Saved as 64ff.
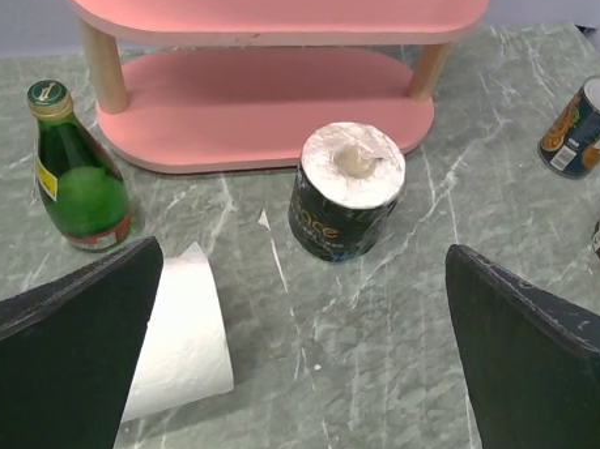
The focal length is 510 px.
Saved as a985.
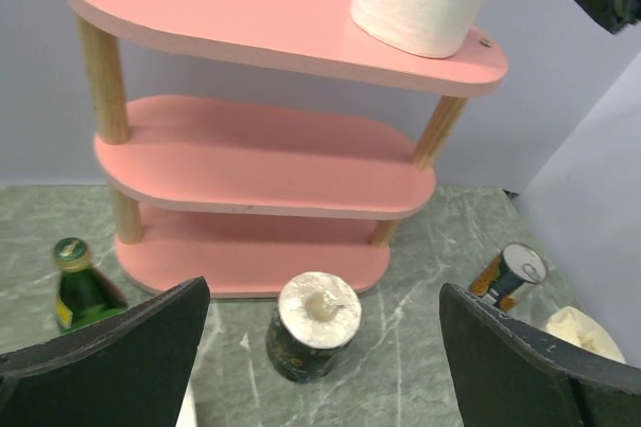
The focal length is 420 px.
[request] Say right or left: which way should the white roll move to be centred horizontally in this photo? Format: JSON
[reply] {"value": "left"}
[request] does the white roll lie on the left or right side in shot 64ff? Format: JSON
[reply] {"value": "left"}
